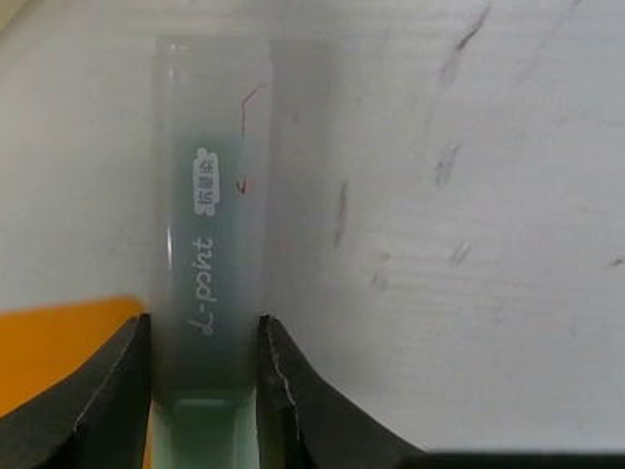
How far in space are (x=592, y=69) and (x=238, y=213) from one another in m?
0.078

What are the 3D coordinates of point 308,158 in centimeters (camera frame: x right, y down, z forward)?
(-0.1, -1.6, 14.4)

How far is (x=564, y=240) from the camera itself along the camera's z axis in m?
0.150

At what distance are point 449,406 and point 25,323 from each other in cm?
10.5

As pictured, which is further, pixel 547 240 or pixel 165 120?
pixel 547 240

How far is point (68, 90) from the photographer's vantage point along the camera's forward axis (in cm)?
13.8

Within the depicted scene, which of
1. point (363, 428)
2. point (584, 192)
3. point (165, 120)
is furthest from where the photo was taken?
point (584, 192)

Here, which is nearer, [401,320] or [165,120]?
[165,120]

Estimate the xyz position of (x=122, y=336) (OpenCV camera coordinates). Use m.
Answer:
(-0.038, 0.020, 0.125)

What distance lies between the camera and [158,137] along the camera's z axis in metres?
0.133

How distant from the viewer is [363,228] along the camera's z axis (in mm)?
148

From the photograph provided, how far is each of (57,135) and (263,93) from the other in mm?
50

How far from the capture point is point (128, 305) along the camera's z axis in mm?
152

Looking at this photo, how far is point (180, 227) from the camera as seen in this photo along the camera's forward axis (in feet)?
0.419

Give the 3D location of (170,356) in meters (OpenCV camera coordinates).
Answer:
(-0.030, 0.026, 0.134)

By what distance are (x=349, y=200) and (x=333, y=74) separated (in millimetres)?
27

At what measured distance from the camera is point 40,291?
15.1 centimetres

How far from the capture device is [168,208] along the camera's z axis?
128 mm

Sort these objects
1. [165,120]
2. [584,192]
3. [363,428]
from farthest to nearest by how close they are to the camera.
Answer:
[584,192] → [165,120] → [363,428]

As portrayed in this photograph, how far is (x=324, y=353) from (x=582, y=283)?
0.060 meters

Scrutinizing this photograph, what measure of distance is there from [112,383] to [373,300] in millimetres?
71

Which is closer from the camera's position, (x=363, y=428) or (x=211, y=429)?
(x=363, y=428)

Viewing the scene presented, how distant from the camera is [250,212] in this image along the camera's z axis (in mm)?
131
